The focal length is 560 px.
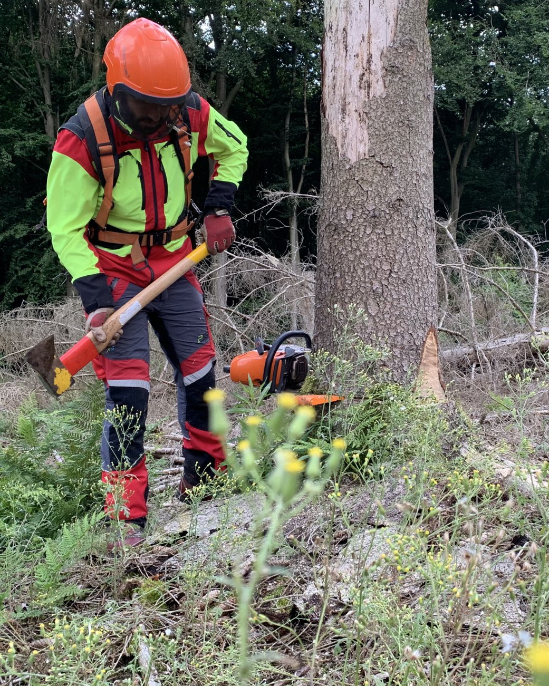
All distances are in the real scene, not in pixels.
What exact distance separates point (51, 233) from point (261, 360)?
49.1 inches

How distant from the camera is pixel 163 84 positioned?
8.08 ft

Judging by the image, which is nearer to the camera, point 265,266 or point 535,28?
point 265,266

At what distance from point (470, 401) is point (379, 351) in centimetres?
227

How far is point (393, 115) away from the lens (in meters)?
3.06

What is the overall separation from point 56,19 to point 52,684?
1434cm

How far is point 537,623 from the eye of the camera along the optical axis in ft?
3.61

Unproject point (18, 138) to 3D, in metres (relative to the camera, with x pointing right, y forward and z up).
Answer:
(-6.15, 13.33, 4.90)

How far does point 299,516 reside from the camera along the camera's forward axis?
249 cm

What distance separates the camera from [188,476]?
3.07 meters

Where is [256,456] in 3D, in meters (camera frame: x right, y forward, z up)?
(-0.03, 0.98, -0.20)

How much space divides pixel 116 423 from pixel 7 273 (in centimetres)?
1293

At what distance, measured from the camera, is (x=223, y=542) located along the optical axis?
2.46m

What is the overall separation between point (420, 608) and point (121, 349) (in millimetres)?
1863

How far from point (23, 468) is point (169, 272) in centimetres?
128

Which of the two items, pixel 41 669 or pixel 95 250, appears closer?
pixel 41 669

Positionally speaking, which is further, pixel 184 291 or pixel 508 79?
pixel 508 79

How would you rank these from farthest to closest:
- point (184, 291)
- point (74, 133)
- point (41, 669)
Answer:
point (184, 291)
point (74, 133)
point (41, 669)

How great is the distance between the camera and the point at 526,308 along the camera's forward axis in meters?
6.06

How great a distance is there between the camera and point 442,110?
64.2 ft

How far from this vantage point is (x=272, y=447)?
2531mm

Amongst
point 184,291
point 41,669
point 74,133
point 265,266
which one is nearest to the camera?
point 41,669

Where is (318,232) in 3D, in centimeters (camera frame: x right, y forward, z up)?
(26, 335, 67)
